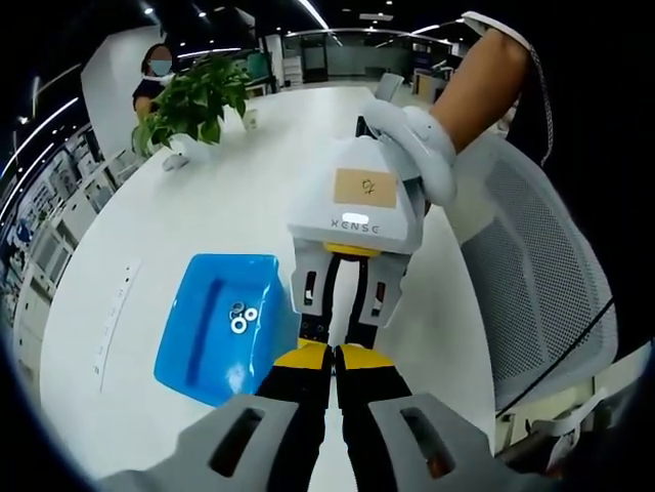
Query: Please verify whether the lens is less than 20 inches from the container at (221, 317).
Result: Yes
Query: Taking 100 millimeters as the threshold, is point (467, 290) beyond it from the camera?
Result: Yes
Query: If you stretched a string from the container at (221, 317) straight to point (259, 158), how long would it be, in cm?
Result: 42.9 centimeters
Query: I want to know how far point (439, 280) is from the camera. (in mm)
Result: 256 millimeters
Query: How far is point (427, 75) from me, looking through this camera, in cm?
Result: 358.8 centimeters
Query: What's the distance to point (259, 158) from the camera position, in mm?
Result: 515 millimeters
